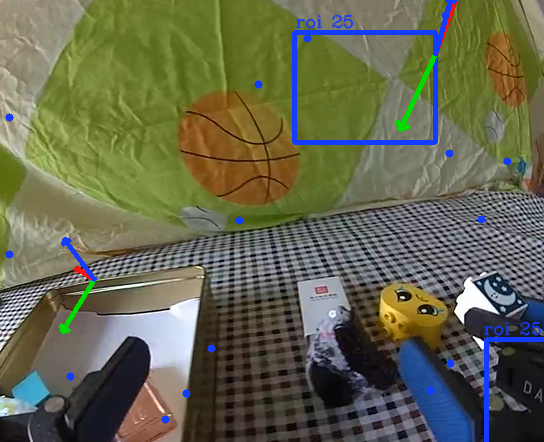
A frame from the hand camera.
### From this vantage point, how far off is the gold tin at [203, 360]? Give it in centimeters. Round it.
Roughly 18 centimeters from the viewpoint.

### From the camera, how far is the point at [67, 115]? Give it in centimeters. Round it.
31 centimeters, roughly.

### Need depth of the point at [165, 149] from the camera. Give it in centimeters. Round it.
Around 36 centimeters.

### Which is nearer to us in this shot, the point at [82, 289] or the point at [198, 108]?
The point at [82, 289], it seems.

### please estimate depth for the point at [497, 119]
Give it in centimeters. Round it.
Looks like 44 centimeters.

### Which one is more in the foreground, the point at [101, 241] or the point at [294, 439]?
The point at [294, 439] is closer to the camera.

